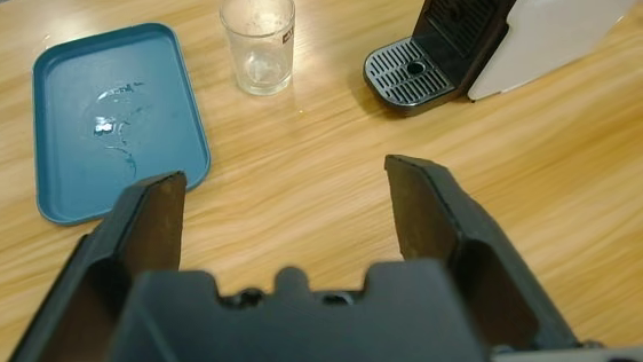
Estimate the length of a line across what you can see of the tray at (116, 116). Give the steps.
Real size: about 17.2 cm
Opposite edges: (36, 143), (193, 99)
Size in pixels = sqrt((193 - 36)^2 + (143 - 99)^2) = 163 px
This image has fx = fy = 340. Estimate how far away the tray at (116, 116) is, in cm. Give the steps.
Depth = focal length * real size / size in pixels = 340 * 17.2 / 163 = 35.9 cm
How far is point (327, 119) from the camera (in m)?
0.373
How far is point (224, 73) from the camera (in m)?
0.400
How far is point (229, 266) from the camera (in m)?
0.311
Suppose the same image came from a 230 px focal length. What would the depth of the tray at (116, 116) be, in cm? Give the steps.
Depth = focal length * real size / size in pixels = 230 * 17.2 / 163 = 24.3 cm
